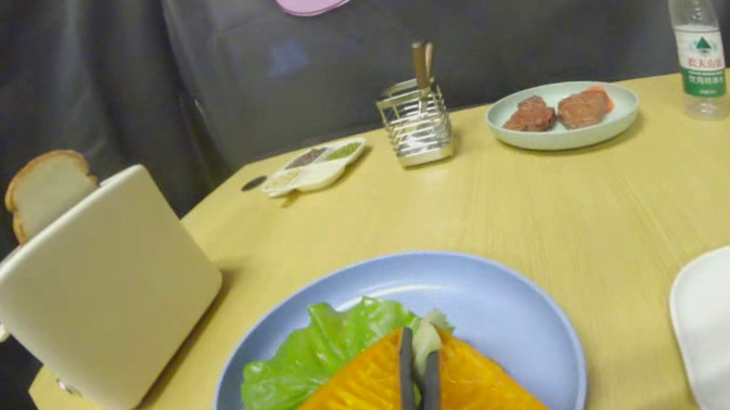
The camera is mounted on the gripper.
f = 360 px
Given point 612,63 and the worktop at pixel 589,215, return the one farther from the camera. point 612,63
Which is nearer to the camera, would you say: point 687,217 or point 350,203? point 687,217
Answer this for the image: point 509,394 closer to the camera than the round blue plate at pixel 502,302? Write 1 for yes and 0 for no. 1
